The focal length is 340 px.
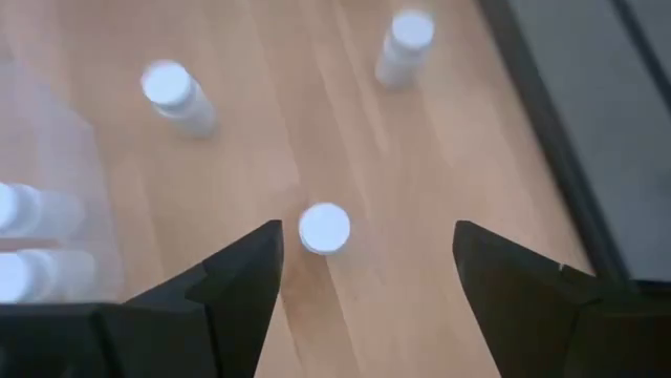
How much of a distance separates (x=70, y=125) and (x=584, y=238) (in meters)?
0.517

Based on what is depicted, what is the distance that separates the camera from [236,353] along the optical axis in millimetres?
71

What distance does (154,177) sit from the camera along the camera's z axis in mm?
320

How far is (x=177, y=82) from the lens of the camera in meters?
0.267

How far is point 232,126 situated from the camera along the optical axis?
33.7cm

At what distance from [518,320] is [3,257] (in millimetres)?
305

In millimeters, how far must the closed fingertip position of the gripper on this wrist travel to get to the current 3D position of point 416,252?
232

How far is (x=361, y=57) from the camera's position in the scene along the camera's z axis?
364 millimetres

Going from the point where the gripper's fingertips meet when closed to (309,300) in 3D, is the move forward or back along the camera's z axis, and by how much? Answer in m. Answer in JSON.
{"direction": "forward", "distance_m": 0.201}

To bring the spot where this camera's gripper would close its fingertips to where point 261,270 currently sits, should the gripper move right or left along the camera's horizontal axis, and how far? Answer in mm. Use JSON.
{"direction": "left", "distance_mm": 29}

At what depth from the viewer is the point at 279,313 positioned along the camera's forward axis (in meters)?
0.306

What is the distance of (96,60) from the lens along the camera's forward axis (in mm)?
338

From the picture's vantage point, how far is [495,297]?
0.270ft

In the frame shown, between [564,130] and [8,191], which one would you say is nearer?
[8,191]

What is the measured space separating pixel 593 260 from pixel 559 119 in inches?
5.93

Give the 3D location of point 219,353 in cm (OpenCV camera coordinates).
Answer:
(-2.2, 3.1, 6.3)

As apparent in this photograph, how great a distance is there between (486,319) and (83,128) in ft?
1.249

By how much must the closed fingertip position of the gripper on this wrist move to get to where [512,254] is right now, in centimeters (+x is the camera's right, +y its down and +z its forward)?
(3.1, -0.3, -3.0)

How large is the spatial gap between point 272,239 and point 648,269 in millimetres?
452

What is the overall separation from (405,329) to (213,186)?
0.225 m

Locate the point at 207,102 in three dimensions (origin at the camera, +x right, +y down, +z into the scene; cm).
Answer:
(-11.8, -7.7, 30.7)

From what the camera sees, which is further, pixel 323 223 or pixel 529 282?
pixel 323 223

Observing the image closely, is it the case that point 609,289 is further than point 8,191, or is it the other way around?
point 8,191

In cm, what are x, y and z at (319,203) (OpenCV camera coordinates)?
(-1.7, 1.6, 32.9)

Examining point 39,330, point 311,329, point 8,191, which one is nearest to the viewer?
point 39,330

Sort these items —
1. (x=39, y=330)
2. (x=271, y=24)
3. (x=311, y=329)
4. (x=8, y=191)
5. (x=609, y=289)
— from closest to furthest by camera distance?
(x=39, y=330) → (x=609, y=289) → (x=8, y=191) → (x=311, y=329) → (x=271, y=24)

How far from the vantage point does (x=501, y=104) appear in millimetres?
367
